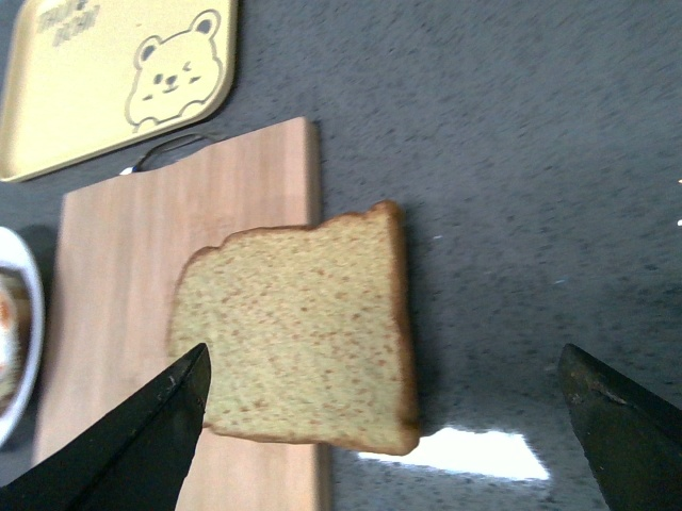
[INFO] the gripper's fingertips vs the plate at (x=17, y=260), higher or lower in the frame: lower
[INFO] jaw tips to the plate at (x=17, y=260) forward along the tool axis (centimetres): 22
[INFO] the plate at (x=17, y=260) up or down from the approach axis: down
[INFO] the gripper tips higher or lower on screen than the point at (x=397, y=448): higher
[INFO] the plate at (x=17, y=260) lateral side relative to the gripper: left
